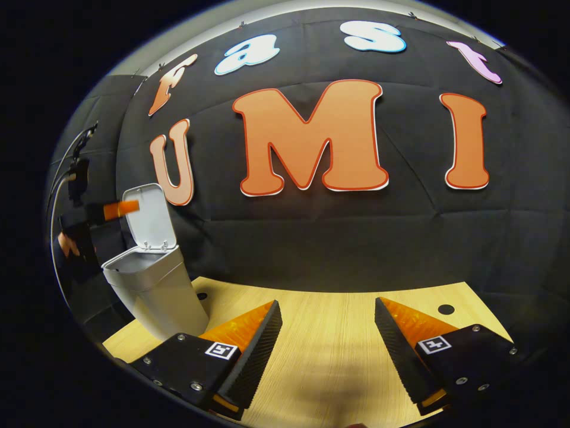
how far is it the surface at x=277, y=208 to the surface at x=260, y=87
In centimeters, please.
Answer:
Around 37.7 centimetres
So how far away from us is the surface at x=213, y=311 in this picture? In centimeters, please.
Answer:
Around 51.8 centimetres
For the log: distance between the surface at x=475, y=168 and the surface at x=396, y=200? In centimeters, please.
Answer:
Around 26.0 centimetres
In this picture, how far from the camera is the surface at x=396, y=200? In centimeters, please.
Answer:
Around 38.6 centimetres
